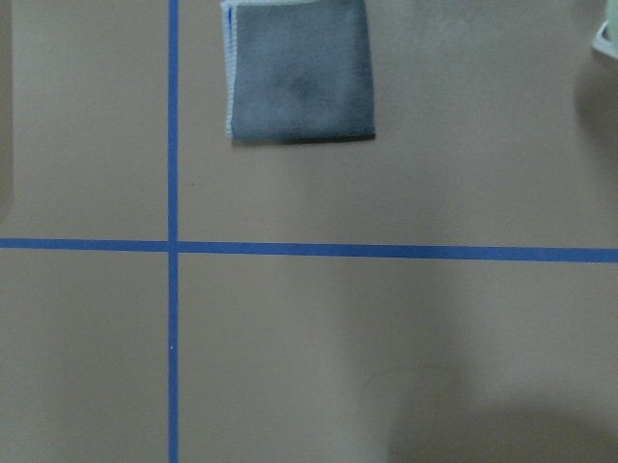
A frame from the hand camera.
[request] Estimate the true distance between the surface at (35,405) and the surface at (539,335).
[reply] 478 mm
[request] Depth of the surface at (516,438) from the viewer?
[reply] 334 mm
[request] Let me know the depth of the surface at (408,314).
[reply] 353 mm
[request] Find the depth of the surface at (370,447).
[reply] 363 mm
[request] Distance of the surface at (389,177) from the lens?
[reply] 354 mm
[request] is the surface at (35,405) more distant from the lens than the surface at (539,335)
True or false?
[reply] True
[request] The surface at (429,249) is less than 200 mm from camera, true? True or false?
[reply] False
